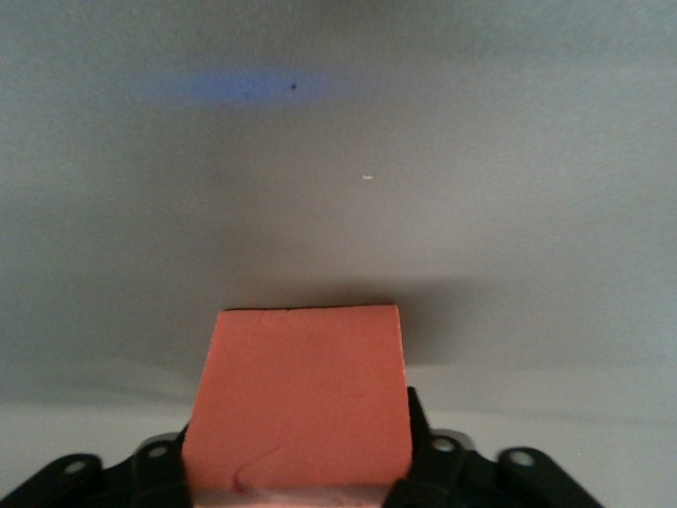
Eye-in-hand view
how far away is the spot at <542, 413> from the orange block at <298, 397>
[inches] -> ~5.3 in.
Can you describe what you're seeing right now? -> I see my black gripper around a reddish-orange block, above a plain grey surface with a faint blue patch of light on it.
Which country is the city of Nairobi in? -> Nairobi is in Kenya.
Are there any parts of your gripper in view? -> Yes, at the bottom.
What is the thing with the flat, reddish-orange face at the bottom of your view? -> It looks like a block, held between the black gripper fingers.
